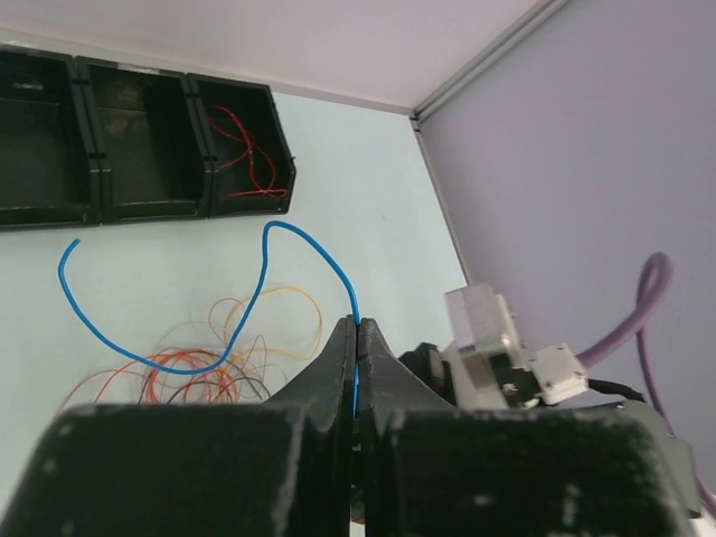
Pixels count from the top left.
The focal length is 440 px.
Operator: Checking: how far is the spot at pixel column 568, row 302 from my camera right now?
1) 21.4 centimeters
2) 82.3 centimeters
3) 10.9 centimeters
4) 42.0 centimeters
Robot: 2) 82.3 centimeters
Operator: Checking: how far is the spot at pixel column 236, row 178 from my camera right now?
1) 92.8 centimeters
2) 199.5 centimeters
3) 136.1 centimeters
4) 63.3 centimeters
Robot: 4) 63.3 centimeters
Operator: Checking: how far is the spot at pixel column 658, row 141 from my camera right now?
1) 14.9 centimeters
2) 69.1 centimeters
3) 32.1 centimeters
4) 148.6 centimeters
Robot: 2) 69.1 centimeters
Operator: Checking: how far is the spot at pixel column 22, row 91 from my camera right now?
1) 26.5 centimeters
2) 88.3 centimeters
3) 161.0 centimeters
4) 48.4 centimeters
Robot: 4) 48.4 centimeters
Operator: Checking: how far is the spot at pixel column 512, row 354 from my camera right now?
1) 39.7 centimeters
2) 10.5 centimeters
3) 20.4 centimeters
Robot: 3) 20.4 centimeters
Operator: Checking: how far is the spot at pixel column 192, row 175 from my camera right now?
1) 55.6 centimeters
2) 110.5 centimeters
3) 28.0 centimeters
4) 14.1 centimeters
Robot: 1) 55.6 centimeters
